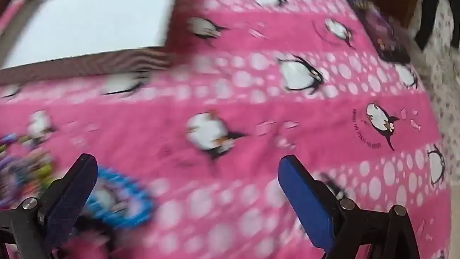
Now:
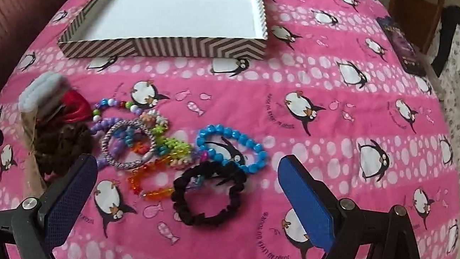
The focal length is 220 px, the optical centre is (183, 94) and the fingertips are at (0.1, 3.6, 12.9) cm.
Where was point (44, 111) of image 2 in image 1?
out of view
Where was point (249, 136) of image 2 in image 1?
[134, 179]
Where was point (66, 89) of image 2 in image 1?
out of view
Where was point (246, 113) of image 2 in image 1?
[134, 147]
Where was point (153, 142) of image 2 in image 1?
[39, 185]
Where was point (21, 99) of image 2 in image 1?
out of view
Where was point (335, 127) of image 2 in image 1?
[261, 161]
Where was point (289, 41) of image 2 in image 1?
[210, 37]
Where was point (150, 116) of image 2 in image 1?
[40, 153]
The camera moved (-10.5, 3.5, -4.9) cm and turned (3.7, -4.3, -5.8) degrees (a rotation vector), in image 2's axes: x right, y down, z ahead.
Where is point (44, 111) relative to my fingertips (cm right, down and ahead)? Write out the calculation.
Match in image 1: out of view, so can't triangulate
Depth ~ 24.4 cm
Right of the camera ~ -18.1 cm
Down from the camera ~ 2.2 cm
Offset = (right, down, depth) - fingertips = (-18.1, 2.2, 24.4) - (0.1, 3.6, 12.9) = (-18.2, -1.4, 11.5) cm
Would closing now pinch that exact spot? no
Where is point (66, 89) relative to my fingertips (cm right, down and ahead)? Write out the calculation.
Match in image 1: out of view, so can't triangulate
Depth ~ 27.8 cm
Right of the camera ~ -16.5 cm
Down from the camera ~ -0.7 cm
Offset = (right, down, depth) - fingertips = (-16.5, -0.7, 27.8) - (0.1, 3.6, 12.9) = (-16.6, -4.3, 14.9) cm
Would closing now pinch that exact spot? no
